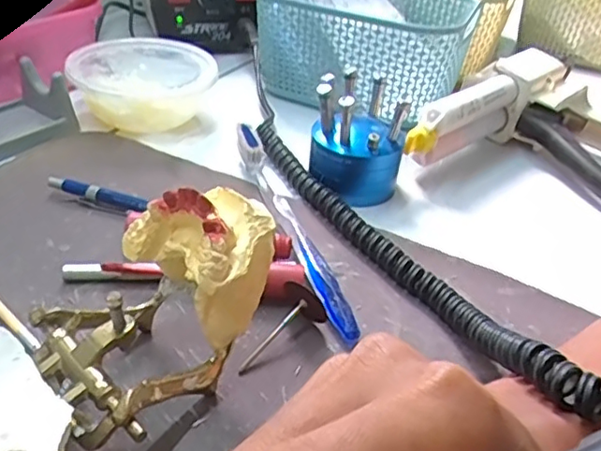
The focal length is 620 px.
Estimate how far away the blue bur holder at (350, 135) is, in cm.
38.8
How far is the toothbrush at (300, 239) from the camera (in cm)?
34.5
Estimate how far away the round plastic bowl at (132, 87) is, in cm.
45.5
